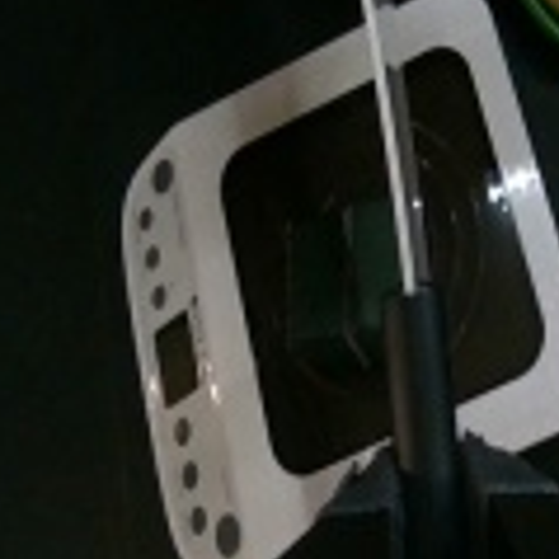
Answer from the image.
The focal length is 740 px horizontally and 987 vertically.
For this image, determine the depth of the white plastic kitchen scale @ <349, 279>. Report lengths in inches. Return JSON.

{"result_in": 10.8}

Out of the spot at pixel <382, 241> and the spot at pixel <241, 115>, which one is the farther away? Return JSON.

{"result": "spot at pixel <241, 115>"}

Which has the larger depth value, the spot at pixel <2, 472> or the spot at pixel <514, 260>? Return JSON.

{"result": "spot at pixel <2, 472>"}

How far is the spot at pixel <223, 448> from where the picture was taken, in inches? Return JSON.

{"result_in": 12.6}

